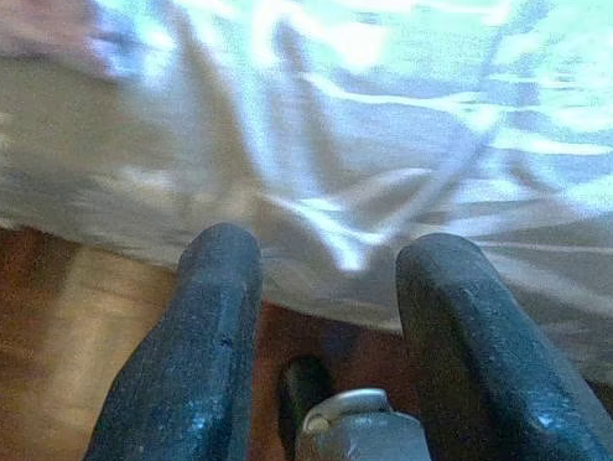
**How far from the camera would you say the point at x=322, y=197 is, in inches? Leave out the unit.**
10.9

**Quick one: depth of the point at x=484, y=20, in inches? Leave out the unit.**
10.8

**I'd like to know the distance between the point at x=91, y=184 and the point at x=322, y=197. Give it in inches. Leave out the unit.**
5.5

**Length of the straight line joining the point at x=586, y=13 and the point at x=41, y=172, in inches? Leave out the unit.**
12.8

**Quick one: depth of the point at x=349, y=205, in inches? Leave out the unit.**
11.0

